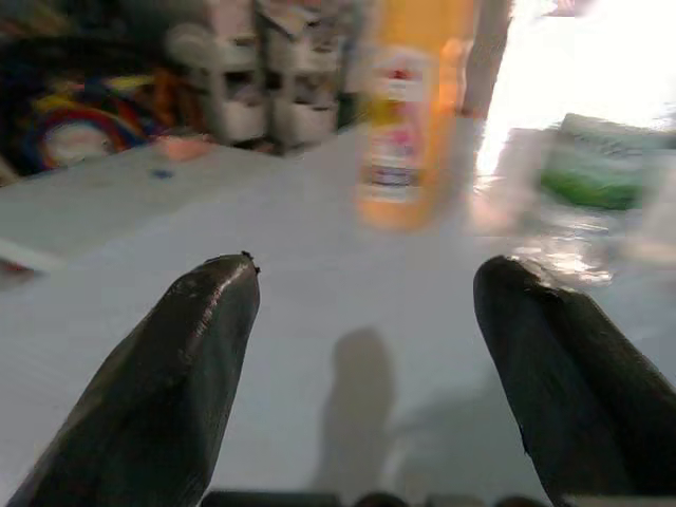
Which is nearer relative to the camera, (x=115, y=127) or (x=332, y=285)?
(x=332, y=285)

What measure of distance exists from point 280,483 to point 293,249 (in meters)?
0.155

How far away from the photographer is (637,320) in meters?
0.239

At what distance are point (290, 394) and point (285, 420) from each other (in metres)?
0.013

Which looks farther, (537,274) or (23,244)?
(23,244)

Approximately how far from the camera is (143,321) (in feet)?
0.231

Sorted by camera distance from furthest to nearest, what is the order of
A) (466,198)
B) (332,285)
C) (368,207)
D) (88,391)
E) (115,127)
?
(115,127)
(466,198)
(368,207)
(332,285)
(88,391)

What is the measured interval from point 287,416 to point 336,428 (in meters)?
0.018

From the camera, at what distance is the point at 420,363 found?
7.44 inches

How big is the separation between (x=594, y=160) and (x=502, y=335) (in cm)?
18.3

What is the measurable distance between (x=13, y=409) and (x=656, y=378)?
18.5cm

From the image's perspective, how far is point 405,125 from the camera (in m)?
0.275

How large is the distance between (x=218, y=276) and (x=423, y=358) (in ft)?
0.437

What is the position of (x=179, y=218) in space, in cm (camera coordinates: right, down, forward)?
(-11.3, -2.3, 29.6)

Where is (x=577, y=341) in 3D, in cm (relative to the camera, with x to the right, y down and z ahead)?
(3.6, 1.4, 6.6)

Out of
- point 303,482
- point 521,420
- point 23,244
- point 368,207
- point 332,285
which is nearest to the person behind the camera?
point 521,420

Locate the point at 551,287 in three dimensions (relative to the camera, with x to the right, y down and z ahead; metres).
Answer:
(0.037, 0.007, 0.076)

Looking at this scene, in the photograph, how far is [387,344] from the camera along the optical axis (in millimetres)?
198

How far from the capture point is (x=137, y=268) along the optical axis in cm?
23.3

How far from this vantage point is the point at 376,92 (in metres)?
0.282

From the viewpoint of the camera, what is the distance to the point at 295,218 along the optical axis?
1.022 ft

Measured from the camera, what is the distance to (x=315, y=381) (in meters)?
0.174
